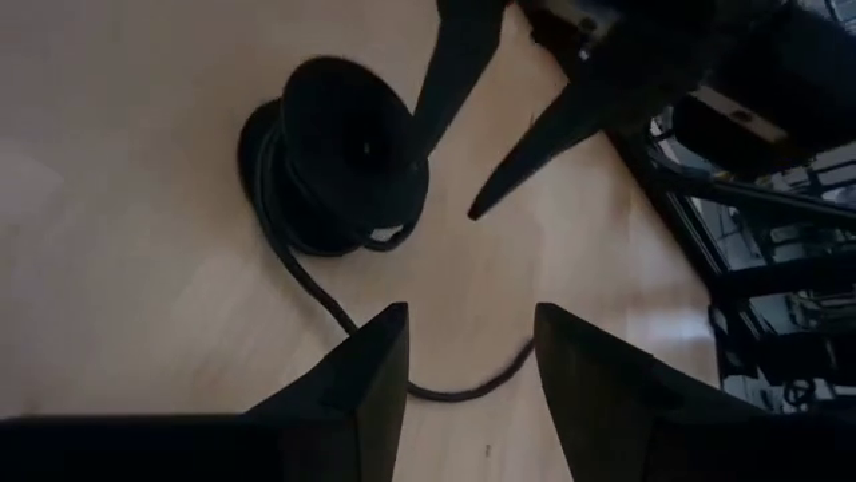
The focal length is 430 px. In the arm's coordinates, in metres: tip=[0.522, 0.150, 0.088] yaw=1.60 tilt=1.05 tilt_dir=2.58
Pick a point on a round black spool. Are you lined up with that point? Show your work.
Round black spool: pixel (335, 178)
Spot straight below the gripper: (316, 362)
Error right in the image ≈ -0.018 m (measured parallel to the ground, though from here the point appears right of the landing spot)
Error up in the image ≈ 0.057 m
Image right, in the arm's axes = (cos(yaw), sin(yaw)) = (cos(1.60), sin(1.60)) = (-0.029, 1.000)
Image up, in the arm's axes = (-sin(yaw), cos(yaw)) = (-1.000, -0.029)
Move = error right × image right + error up × image up = -0.018 × (-0.029, 1.000) + 0.057 × (-1.000, -0.029) = (-0.056, -0.020) m
New position = tip + move = (0.522, 0.150) + (-0.056, -0.020) = (0.466, 0.130) m
Distance to move = √((-0.056)² + (-0.020)²) = 0.059 m
Lined up (within 0.02 m)? 0.059 ≥ 0.02, so no
